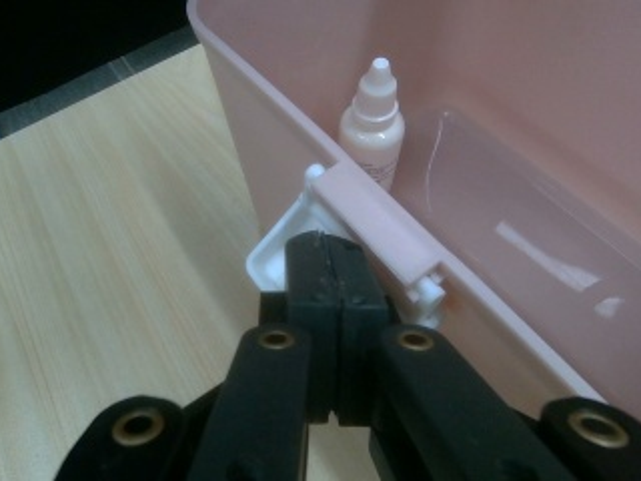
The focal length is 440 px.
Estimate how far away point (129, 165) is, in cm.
27.6
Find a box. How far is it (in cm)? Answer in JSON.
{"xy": [541, 211], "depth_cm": 22.9}
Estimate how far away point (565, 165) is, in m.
0.227
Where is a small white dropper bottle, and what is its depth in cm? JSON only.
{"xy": [373, 121], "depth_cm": 19.2}
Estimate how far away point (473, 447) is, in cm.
4.9
